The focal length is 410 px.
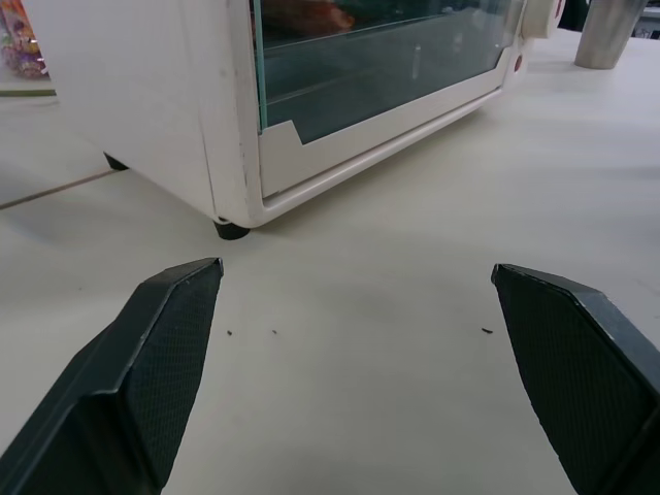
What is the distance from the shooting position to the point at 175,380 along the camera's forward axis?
73 mm

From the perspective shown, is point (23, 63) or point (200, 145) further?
point (23, 63)

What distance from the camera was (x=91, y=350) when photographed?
0.062m

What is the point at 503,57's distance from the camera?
0.328 metres

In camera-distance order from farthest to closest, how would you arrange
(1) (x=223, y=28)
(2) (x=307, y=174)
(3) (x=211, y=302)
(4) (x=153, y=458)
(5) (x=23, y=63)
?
(5) (x=23, y=63), (2) (x=307, y=174), (1) (x=223, y=28), (3) (x=211, y=302), (4) (x=153, y=458)

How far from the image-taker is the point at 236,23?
143mm

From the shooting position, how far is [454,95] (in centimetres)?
29.3

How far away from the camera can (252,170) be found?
0.585ft

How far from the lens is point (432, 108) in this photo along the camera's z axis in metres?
0.277

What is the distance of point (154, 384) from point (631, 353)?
7.5cm

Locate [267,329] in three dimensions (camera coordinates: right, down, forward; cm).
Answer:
(-2.6, 3.4, 16.9)

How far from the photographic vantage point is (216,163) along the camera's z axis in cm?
18.6

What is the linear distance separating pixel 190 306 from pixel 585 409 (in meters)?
0.074

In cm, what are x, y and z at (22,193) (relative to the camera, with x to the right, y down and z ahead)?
(-20.0, -3.6, 26.1)

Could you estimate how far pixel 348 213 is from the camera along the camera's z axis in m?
0.245

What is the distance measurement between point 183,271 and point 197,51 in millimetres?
112

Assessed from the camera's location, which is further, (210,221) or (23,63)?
(23,63)

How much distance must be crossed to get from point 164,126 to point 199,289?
0.144m

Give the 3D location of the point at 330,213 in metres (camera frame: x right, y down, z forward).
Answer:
(0.000, -0.021, 0.245)

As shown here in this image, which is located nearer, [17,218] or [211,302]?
[211,302]

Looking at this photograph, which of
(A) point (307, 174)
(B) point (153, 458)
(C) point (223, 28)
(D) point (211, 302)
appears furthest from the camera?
(A) point (307, 174)

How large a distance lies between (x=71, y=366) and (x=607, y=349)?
0.274 feet
